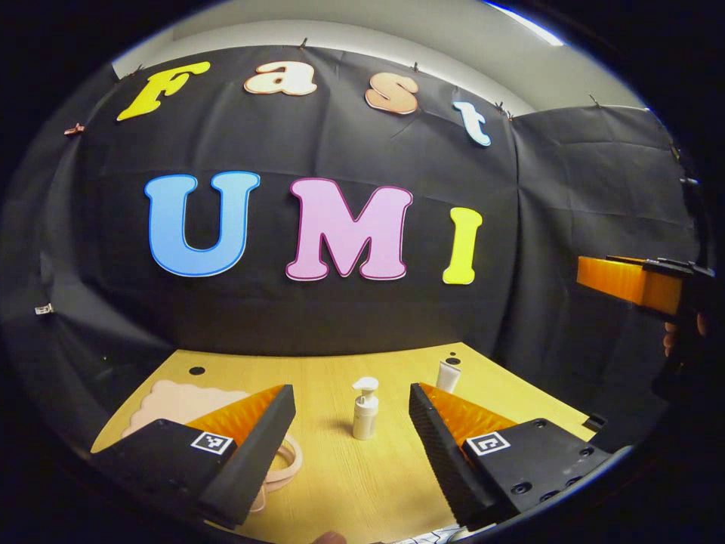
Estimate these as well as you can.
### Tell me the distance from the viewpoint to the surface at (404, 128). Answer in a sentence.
In camera coordinates, the surface at (404, 128) has a depth of 26.2 inches.

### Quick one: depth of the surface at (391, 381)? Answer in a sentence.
From where the picture was taken, the surface at (391, 381) is about 25.4 inches away.

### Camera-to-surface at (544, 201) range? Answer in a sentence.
The camera is separated from the surface at (544, 201) by 30.7 inches.

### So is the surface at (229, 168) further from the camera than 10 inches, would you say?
Yes.

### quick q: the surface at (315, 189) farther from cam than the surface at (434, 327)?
No.

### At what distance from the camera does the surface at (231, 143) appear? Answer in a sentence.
The range from the camera to the surface at (231, 143) is 20.6 inches.

